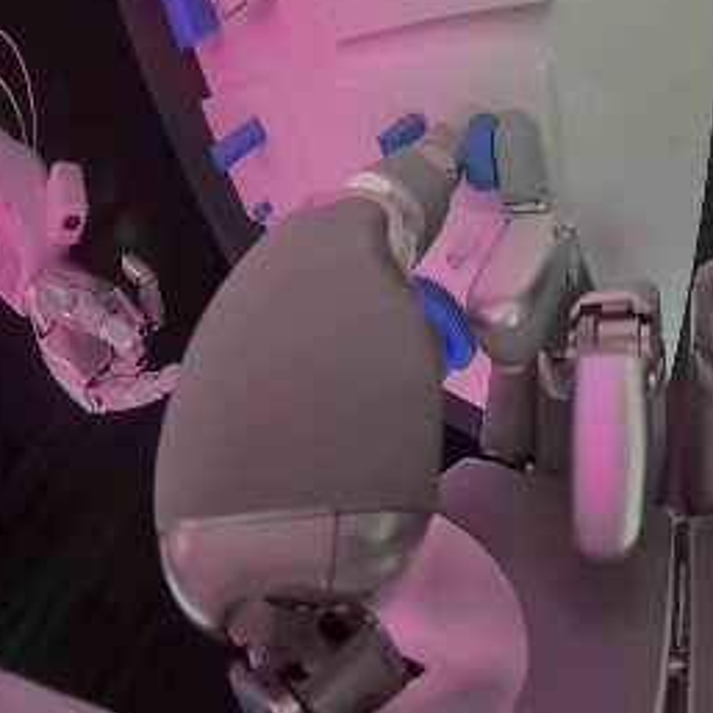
If I'm looking through this camera, how far away is point x=156, y=18, in inches?
12.7 inches
distance from point x=606, y=45 to point x=156, y=18, in inches?
17.4 inches
Tell me the distance from the camera to point x=492, y=206. Give it in inches.
5.5 inches
How far from the camera would you say point x=611, y=223 is, in inches?
4.3 inches
